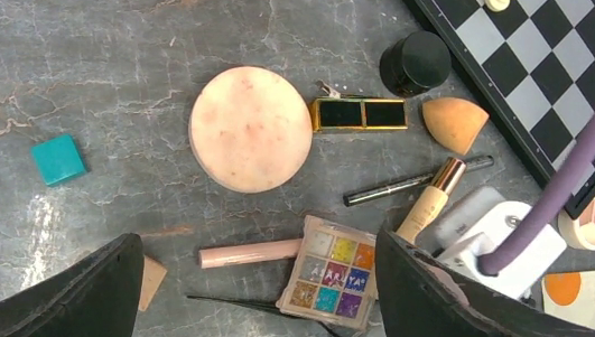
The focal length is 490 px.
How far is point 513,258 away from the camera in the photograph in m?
0.197

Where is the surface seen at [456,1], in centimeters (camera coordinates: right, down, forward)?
(12.8, -13.6, 40.7)

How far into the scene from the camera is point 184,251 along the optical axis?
1.080ft

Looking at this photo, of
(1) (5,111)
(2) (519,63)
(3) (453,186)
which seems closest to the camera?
(1) (5,111)

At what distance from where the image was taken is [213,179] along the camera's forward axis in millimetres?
340

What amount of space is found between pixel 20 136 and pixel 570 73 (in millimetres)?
447

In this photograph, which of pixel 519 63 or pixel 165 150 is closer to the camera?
pixel 165 150

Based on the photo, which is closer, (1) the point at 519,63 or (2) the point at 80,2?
(2) the point at 80,2

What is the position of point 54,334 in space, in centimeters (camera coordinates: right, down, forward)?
(-4.3, 2.9, 8.1)

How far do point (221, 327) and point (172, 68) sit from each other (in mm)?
186

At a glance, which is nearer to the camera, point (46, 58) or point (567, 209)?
point (46, 58)

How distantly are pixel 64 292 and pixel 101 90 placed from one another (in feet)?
0.839

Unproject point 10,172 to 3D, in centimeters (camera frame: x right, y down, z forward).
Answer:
(-18.3, 0.3, 29.5)

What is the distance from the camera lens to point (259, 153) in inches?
13.47

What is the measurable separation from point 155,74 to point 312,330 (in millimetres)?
218

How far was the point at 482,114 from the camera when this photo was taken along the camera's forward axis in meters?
0.383

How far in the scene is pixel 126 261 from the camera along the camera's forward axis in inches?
4.94

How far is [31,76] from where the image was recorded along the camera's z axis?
305 mm

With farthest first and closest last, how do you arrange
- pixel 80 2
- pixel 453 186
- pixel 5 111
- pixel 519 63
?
pixel 519 63 > pixel 453 186 > pixel 80 2 > pixel 5 111

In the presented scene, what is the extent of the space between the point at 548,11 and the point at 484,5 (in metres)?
0.069

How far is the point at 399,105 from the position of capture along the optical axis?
0.375 m

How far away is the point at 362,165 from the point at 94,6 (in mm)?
227

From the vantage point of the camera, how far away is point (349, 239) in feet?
1.155
